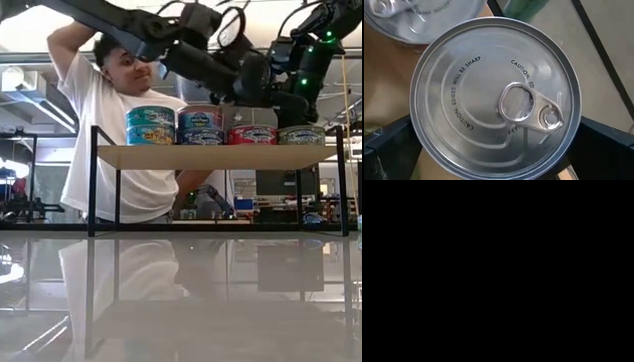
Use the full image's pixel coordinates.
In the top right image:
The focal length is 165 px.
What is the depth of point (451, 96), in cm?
8.1
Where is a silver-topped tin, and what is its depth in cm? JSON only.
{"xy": [494, 99], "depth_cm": 7.9}
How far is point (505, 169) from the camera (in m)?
0.077
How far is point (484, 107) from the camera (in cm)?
7.9
